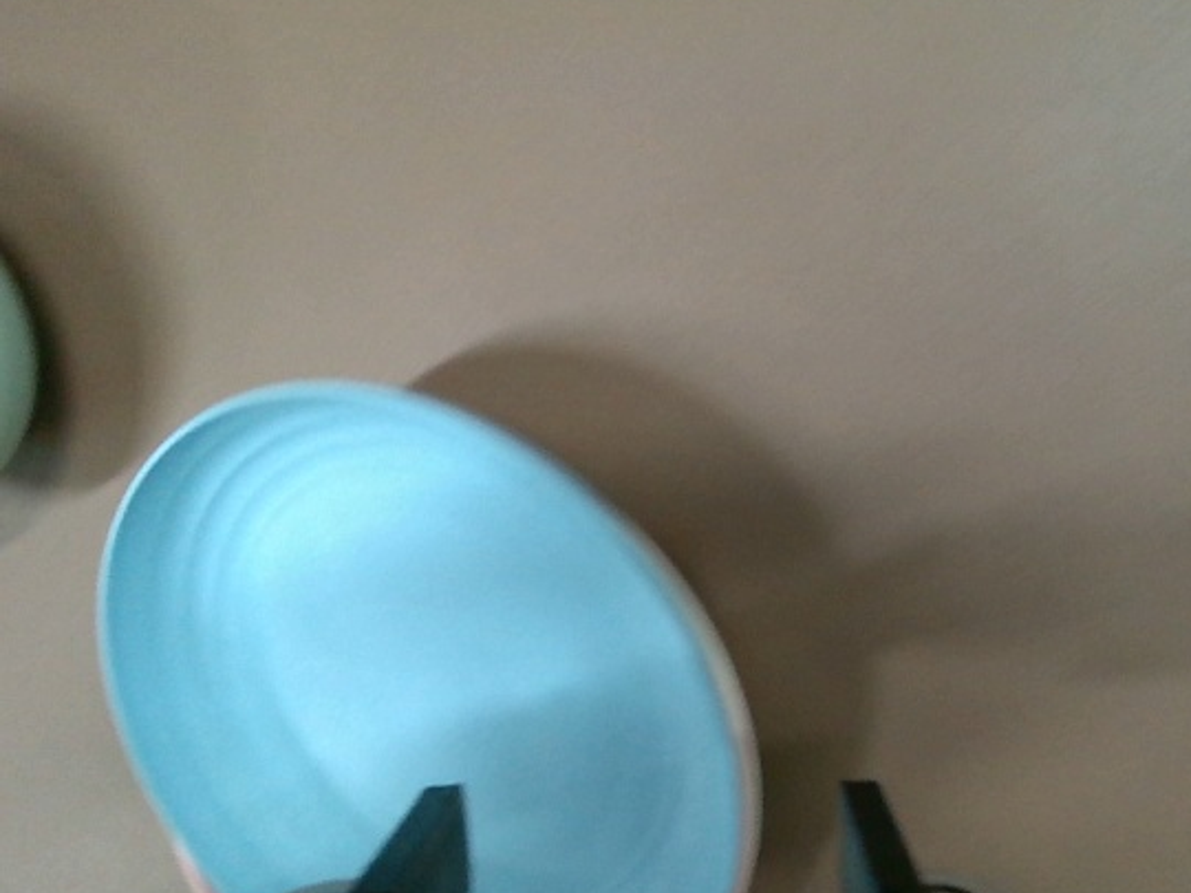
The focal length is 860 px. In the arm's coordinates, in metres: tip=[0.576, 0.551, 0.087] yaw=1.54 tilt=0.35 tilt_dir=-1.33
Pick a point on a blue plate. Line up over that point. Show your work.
Blue plate: pixel (365, 605)
Spot straight below the gripper: (767, 653)
Gap right in the picture ≈ -0.118 m
Gap up in the picture ≈ 0.010 m
Picture right, in the arm's axes = (cos(yaw), sin(yaw)) = (cos(1.54), sin(1.54)) = (0.031, 1.000)
Picture up, in the arm's axes = (-sin(yaw), cos(yaw)) = (-1.000, 0.031)
Move = gap right · picture right + gap up · picture up = -0.118 · (0.031, 1.000) + 0.010 · (-1.000, 0.031) = (-0.014, -0.118) m
New position = tip + move = (0.576, 0.551) + (-0.014, -0.118) = (0.562, 0.433) m
Distance to move = √((-0.014)² + (-0.118)²) = 0.119 m
Lined up before the move (within 0.02 m)? 0.119 ≥ 0.02, so no
